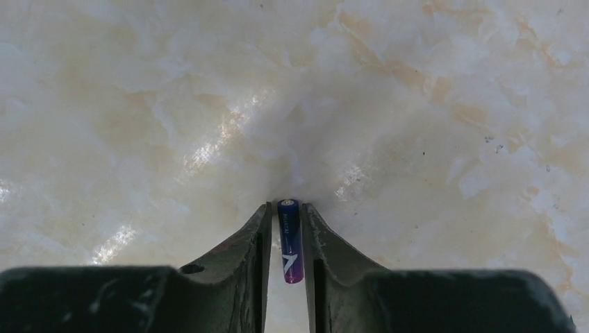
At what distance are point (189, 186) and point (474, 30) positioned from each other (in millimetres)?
148

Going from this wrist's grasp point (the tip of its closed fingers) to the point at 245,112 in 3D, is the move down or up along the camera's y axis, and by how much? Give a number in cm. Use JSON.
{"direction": "up", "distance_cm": 4.6}

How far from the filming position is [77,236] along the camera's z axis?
0.15 meters

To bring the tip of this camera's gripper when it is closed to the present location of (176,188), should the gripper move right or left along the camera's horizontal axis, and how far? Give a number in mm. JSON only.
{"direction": "left", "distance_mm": 54}

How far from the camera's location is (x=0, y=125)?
0.14m

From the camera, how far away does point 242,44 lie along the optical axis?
129 millimetres

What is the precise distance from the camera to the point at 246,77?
13.3 cm

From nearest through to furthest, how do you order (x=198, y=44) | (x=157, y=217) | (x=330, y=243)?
1. (x=330, y=243)
2. (x=198, y=44)
3. (x=157, y=217)

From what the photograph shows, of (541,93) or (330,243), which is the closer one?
(330,243)

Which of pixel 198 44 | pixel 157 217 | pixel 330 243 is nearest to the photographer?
pixel 330 243

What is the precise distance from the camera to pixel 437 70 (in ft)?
0.44

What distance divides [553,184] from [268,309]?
16.2 centimetres

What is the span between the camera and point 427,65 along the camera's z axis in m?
0.13

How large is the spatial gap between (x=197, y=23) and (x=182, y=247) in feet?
0.36

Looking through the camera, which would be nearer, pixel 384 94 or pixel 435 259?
pixel 384 94

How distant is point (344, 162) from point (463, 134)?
0.188ft

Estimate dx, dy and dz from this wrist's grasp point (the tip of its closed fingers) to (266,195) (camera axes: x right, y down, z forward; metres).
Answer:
(-0.010, -0.007, 0.000)

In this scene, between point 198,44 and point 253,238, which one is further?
point 198,44

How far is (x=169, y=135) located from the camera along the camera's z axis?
5.53 inches

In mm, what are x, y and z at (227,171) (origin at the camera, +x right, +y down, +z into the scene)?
(-33, 2, 145)

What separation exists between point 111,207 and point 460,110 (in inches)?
6.92

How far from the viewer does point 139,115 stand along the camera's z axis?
0.452 feet

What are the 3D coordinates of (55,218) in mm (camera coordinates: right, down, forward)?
(-123, 25, 152)

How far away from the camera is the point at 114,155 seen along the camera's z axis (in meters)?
0.14

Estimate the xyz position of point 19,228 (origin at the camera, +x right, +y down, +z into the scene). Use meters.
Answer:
(-0.142, 0.031, 0.154)

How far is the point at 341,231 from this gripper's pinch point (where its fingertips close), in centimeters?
3.1

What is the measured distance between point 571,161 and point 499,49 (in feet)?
0.22
